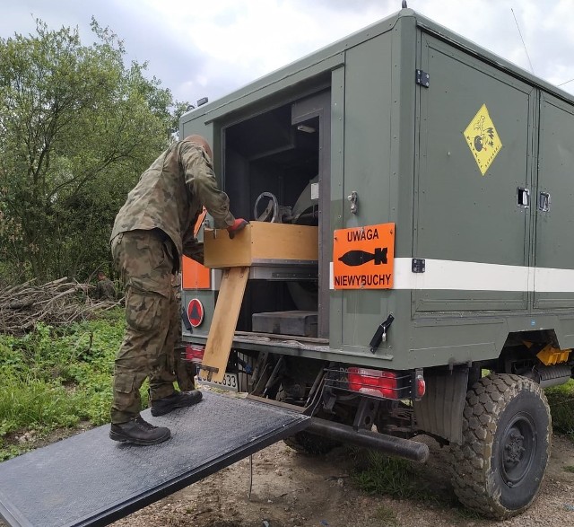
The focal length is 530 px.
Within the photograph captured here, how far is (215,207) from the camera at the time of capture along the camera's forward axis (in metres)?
3.21

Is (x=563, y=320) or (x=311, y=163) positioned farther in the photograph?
(x=311, y=163)

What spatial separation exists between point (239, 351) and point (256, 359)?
0.21 metres

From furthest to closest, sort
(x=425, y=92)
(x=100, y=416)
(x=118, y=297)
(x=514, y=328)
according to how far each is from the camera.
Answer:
(x=118, y=297), (x=100, y=416), (x=514, y=328), (x=425, y=92)

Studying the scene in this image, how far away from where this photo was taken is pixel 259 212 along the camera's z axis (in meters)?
4.52

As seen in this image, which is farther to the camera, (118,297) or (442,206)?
(118,297)

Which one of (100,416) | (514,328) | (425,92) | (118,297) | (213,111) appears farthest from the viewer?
(118,297)

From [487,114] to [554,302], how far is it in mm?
1557

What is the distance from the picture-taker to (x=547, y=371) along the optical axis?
4.43 meters

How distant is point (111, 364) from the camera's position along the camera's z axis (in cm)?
714

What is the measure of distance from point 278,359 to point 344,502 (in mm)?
1129

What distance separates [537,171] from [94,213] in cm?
1319

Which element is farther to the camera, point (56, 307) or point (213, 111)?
point (56, 307)

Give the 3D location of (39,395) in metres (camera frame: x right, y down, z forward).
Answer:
(-2.53, 1.35, 5.41)

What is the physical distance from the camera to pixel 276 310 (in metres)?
4.64

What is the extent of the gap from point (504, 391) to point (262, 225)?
189 cm

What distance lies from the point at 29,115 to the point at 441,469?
1180 cm

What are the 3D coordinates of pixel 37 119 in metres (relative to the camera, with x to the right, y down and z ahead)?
(-5.89, -3.38, 12.48)

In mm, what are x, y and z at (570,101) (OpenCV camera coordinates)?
(2188, -1244, 4082)

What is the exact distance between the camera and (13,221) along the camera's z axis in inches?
484

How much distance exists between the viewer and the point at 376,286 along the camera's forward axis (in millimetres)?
2895

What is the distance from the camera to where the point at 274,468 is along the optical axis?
4.53 meters

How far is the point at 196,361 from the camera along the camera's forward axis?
4000 mm
